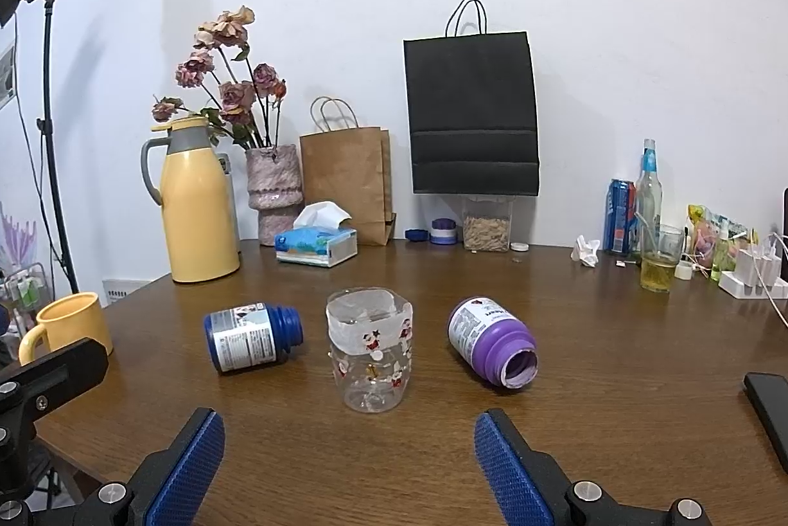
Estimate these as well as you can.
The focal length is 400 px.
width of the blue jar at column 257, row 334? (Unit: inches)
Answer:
2.4 inches.
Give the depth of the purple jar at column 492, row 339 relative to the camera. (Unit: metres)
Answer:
0.327 metres.
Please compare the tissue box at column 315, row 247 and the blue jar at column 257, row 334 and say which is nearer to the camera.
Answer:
The blue jar.
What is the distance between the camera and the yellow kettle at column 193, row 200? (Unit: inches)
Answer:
25.6 inches.
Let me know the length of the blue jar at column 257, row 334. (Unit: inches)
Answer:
3.8 inches.
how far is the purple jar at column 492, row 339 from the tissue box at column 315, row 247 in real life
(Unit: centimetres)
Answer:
45.6 centimetres.
